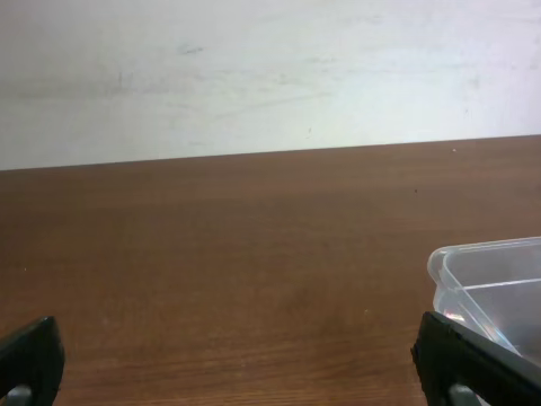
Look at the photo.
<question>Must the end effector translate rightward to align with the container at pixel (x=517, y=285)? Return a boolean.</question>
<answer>True</answer>
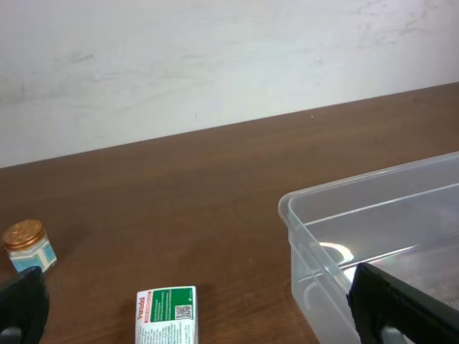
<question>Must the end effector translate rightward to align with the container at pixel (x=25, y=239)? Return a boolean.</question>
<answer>False</answer>
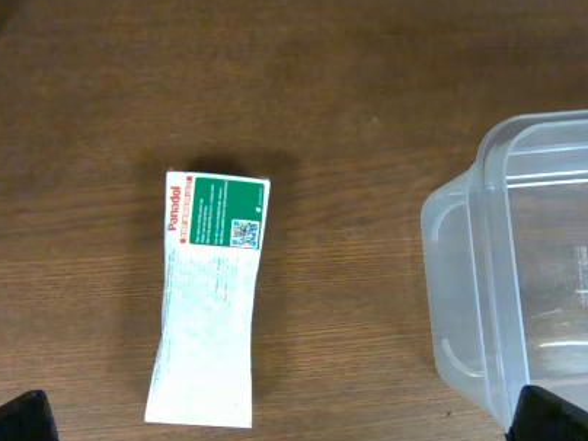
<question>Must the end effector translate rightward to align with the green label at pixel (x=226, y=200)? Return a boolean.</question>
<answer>False</answer>
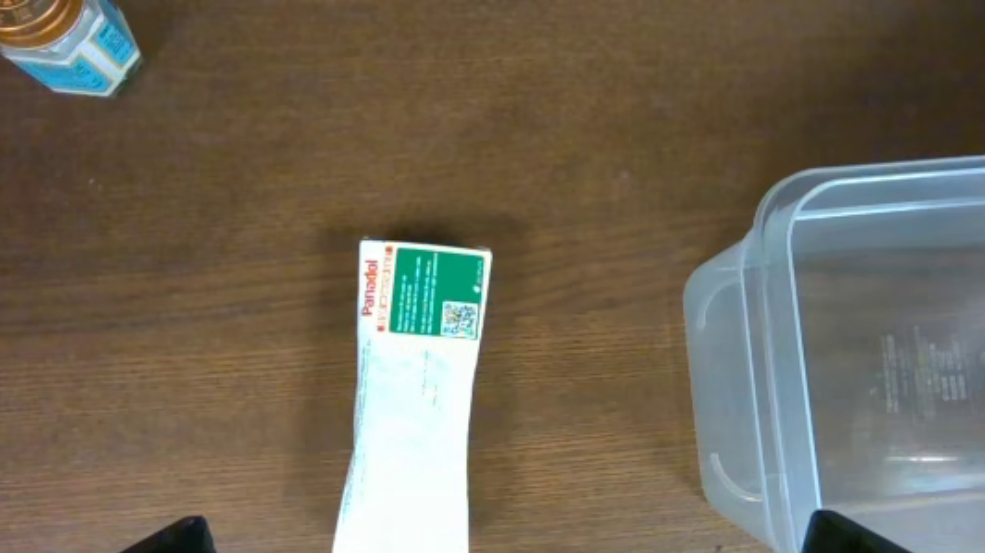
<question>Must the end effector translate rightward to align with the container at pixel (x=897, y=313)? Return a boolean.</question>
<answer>True</answer>
